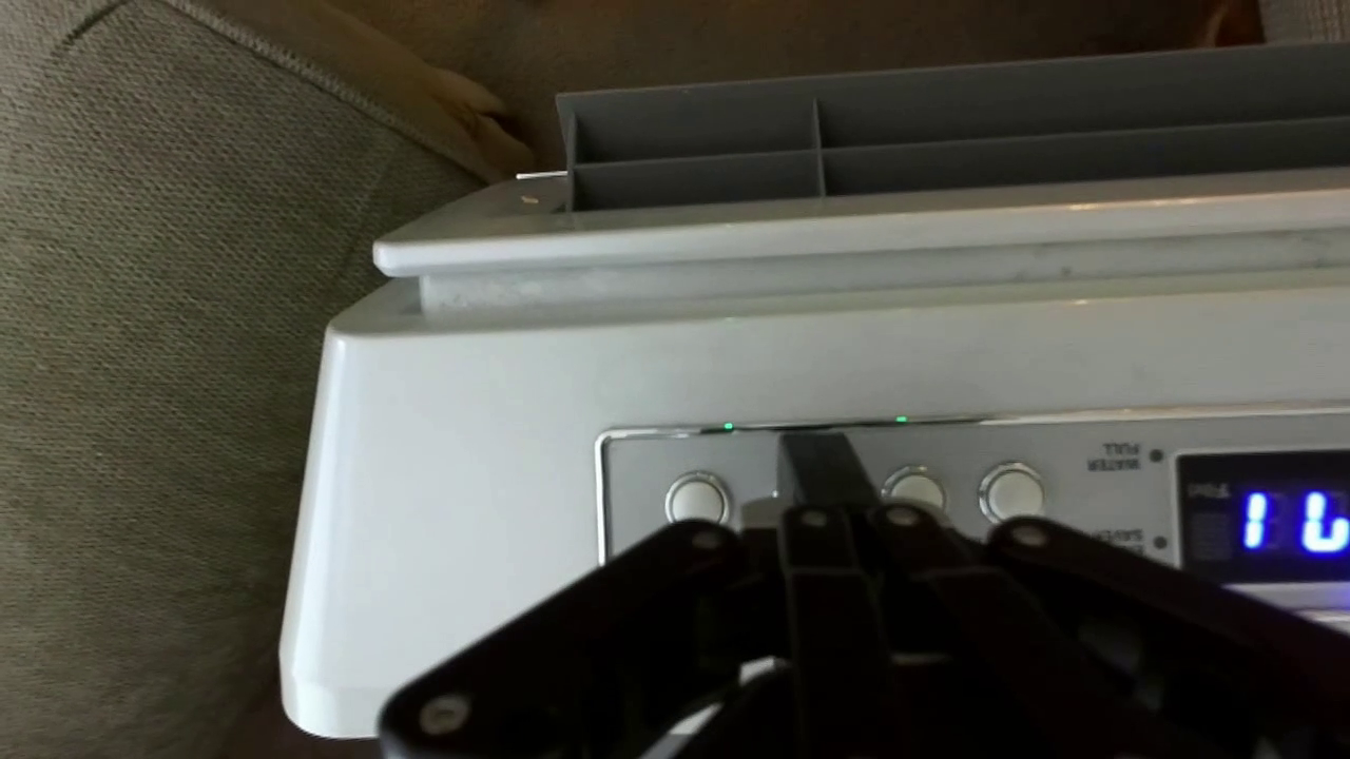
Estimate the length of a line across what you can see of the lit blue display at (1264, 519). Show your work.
Real size ≈ 3.0 cm
Edges: (1263, 453), (1265, 583)
Apparent size = sqrt((1265 - 1263)^2 + (583 - 453)^2) = 130 px
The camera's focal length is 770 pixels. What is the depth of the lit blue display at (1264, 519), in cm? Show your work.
Distance = focal length * real size / apparent size = 770 * 3.0 / 130 = 17.8 cm
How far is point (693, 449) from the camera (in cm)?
18.8
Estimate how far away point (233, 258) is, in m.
0.322
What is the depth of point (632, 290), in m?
0.198
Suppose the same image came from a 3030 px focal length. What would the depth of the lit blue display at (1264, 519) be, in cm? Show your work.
Distance = focal length * real size / apparent size = 3030 * 3.0 / 130 = 69.9 cm
